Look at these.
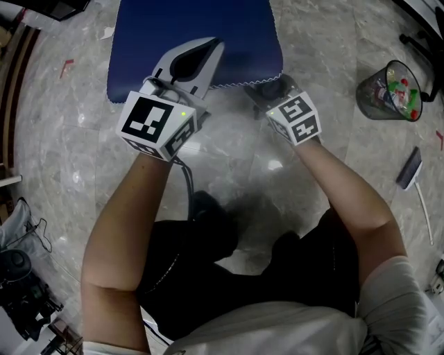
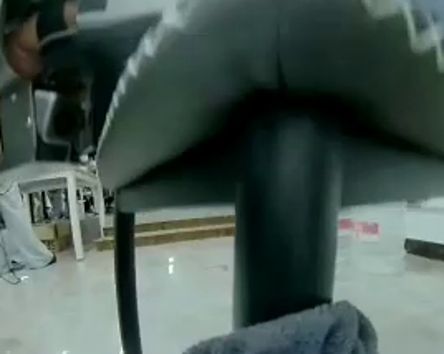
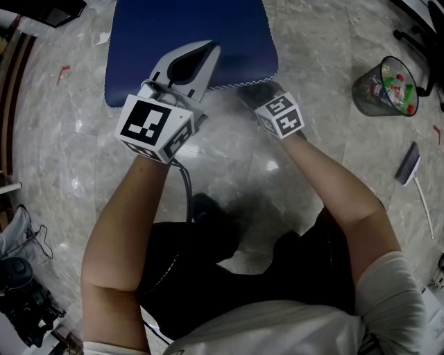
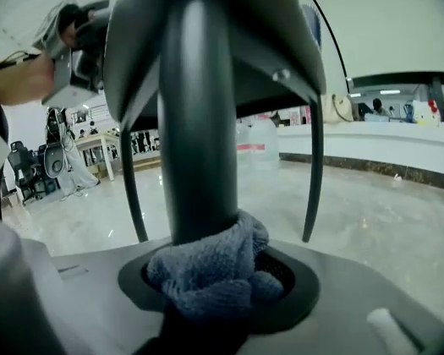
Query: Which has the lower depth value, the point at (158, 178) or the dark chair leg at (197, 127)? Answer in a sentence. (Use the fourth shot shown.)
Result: The dark chair leg at (197, 127) is nearer the lens.
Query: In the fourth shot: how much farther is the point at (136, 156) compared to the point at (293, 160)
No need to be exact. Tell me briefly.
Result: 35 inches more distance.
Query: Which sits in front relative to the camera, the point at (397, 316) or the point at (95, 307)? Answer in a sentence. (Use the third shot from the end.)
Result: The point at (397, 316) is closer.
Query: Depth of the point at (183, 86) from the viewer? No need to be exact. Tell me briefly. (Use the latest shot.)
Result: 3 inches or so.
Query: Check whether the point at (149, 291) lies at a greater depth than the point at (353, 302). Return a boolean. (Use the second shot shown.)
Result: true
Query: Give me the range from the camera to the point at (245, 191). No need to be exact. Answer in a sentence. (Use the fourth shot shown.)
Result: I'd say 30 inches.
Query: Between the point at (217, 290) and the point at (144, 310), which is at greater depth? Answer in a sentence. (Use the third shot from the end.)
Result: The point at (217, 290) is more distant.
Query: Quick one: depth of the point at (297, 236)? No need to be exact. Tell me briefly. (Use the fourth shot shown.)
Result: Roughly 14 inches from the viewpoint.
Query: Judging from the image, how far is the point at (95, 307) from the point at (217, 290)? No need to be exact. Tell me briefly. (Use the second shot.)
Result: Just about 20 inches.
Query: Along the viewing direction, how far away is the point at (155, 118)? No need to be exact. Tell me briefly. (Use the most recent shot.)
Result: Roughly 11 inches.
